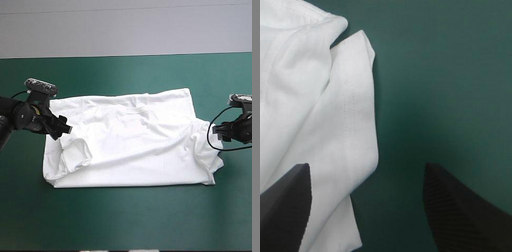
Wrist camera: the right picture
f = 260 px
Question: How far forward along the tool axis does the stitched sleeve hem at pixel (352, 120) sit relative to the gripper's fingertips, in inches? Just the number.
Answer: 2.5

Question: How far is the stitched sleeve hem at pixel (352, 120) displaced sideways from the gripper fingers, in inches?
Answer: left by 0.3

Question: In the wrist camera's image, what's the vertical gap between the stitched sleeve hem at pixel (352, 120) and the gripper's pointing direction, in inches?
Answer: up by 0.2

